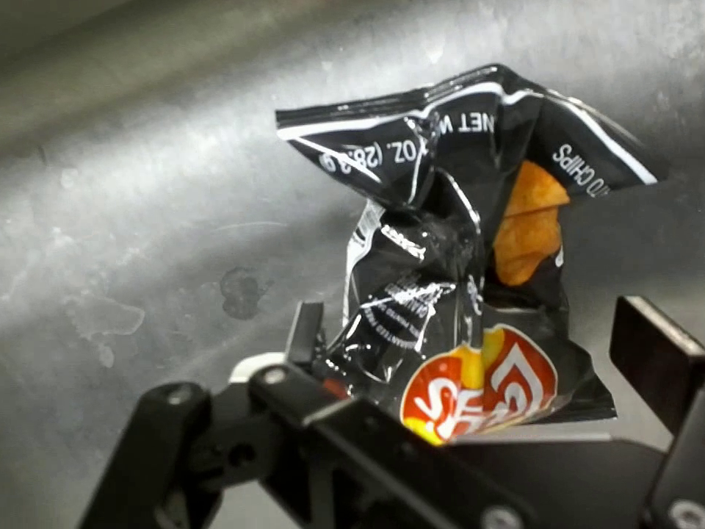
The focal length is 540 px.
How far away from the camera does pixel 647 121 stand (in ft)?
0.63

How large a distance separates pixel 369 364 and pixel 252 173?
0.09 m

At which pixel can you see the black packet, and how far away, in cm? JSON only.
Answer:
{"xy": [436, 258], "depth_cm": 17.5}

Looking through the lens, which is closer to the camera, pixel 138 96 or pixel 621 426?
pixel 138 96

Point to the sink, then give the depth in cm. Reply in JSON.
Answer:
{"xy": [112, 294], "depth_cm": 24.1}

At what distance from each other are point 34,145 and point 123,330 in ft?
0.28

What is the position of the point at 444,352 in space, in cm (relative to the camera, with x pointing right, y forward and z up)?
(2.9, 16.8, -2.8)

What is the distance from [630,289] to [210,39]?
0.627 feet

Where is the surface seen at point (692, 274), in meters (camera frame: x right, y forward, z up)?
(0.135, 0.209, -0.004)

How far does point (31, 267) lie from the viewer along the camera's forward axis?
0.24 metres

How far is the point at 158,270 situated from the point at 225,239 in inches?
1.32

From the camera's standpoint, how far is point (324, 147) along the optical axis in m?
0.15

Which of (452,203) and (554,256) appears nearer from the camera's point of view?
(452,203)

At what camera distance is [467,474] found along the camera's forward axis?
0.254 ft

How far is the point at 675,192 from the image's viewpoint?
0.654 ft

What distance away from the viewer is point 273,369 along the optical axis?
114mm

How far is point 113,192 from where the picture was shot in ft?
0.74

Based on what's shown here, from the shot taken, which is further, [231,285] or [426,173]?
[231,285]

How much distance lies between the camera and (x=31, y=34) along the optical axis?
192 millimetres
